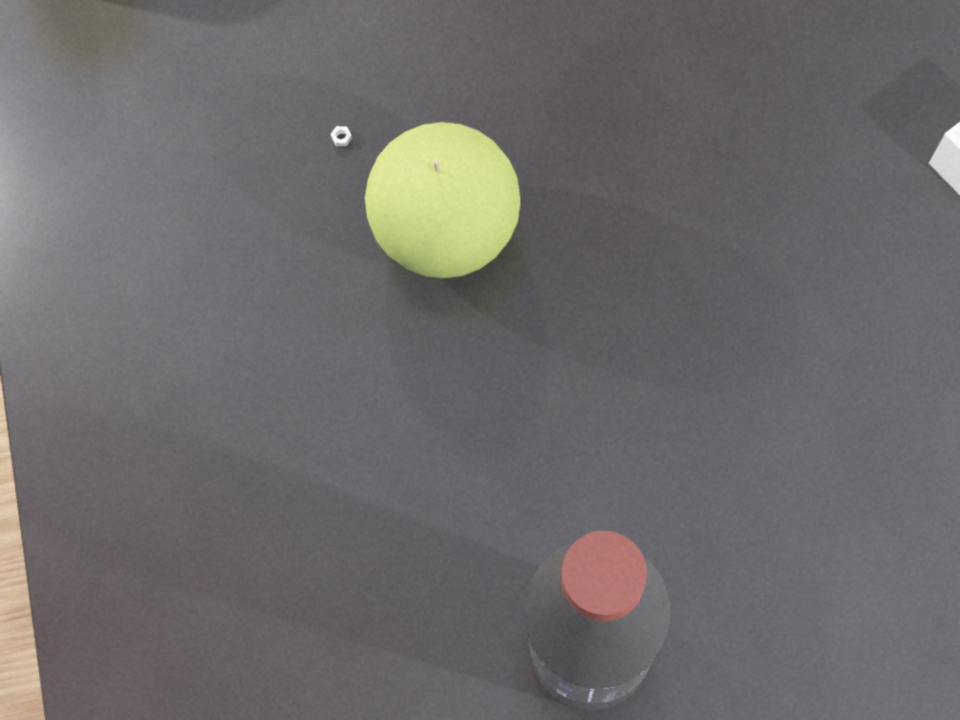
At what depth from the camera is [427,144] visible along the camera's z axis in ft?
2.47

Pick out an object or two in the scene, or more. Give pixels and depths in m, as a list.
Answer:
- nut (338, 132): 0.836 m

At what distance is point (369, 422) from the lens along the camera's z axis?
78.5 cm

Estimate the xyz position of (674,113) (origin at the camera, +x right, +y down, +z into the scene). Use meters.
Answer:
(0.110, -0.139, 0.831)

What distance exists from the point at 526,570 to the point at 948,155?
0.32 meters

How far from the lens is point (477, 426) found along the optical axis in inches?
30.78

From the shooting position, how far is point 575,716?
0.73 m

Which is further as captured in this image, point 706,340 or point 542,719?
point 706,340

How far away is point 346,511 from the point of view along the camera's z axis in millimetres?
771

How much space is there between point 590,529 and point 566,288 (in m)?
0.13

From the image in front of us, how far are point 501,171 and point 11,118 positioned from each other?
11.79 inches

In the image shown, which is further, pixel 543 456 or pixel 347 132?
pixel 347 132

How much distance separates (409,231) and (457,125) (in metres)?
0.06

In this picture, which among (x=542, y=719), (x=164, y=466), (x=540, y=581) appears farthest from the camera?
(x=164, y=466)

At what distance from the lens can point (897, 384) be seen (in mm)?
777

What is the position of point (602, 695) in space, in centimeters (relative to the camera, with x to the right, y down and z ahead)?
(5.5, 14.9, 65.7)

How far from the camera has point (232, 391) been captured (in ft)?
2.61

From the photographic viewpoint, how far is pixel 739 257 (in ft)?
2.63
